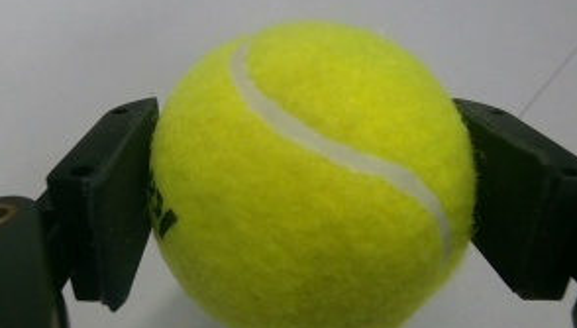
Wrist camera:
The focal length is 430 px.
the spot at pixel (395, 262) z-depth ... 2.9 inches
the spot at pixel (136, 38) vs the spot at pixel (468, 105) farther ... the spot at pixel (136, 38)
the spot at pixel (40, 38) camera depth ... 7.4 inches
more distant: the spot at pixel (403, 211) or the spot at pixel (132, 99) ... the spot at pixel (132, 99)
